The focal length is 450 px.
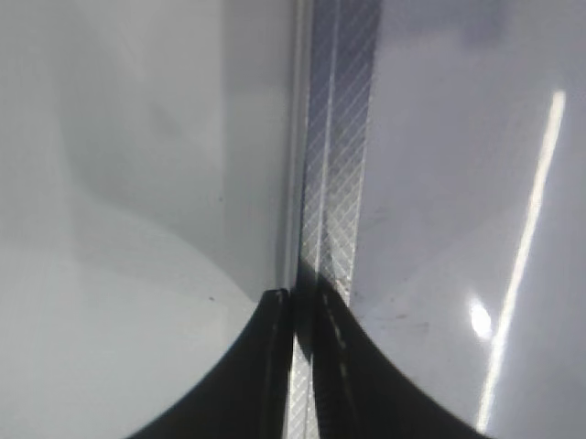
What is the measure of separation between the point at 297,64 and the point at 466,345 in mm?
96

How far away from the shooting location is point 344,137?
0.343 ft

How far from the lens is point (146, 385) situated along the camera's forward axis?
4.62 inches

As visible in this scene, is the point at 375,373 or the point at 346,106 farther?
the point at 346,106

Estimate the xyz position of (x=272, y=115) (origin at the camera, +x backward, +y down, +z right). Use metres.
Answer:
(-0.103, -0.020, -0.005)

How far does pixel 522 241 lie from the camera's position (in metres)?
0.13

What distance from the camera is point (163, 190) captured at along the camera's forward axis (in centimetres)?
10.1

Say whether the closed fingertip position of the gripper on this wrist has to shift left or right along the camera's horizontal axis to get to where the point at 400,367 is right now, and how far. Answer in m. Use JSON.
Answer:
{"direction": "right", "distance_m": 0.029}

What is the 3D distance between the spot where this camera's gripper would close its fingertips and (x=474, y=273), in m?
0.05

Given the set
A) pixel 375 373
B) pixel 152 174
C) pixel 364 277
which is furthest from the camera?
pixel 364 277

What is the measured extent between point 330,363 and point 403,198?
48mm

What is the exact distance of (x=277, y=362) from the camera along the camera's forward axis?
0.08m

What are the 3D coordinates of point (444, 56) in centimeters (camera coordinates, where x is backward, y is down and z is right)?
(-10.2, -3.3, 3.4)

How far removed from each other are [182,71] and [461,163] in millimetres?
70

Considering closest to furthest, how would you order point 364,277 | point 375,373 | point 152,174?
1. point 375,373
2. point 152,174
3. point 364,277

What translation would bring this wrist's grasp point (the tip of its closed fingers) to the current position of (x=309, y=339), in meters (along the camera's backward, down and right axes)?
(-0.002, 0.001, 0.002)

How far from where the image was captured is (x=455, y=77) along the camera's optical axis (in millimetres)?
105

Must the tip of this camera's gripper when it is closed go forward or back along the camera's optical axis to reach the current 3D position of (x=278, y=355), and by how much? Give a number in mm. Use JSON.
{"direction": "back", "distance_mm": 34}

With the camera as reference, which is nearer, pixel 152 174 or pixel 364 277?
pixel 152 174

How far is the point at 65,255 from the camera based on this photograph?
0.331 ft

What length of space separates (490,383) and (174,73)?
0.13 meters

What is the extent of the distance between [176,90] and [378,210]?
2.20 inches

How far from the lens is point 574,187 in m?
0.12

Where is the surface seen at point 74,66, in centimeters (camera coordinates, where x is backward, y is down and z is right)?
(-8.8, -2.7, -4.2)

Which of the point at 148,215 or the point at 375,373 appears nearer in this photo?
the point at 375,373

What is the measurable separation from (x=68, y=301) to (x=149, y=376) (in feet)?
0.10

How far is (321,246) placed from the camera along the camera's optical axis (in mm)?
113
